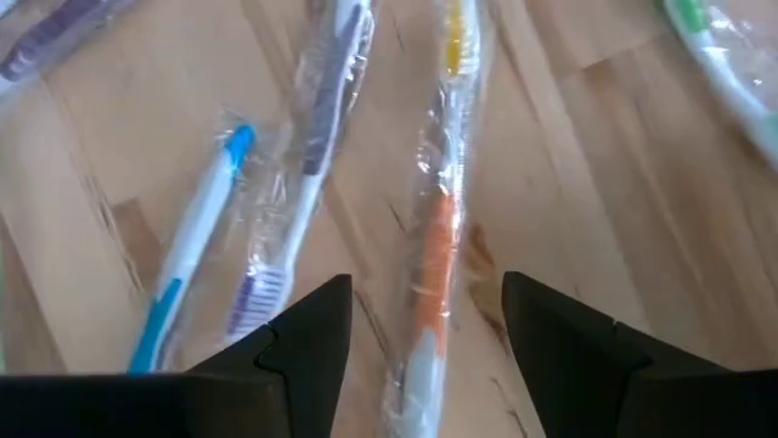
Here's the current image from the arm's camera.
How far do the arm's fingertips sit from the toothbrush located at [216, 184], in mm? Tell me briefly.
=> Approximately 90 mm.
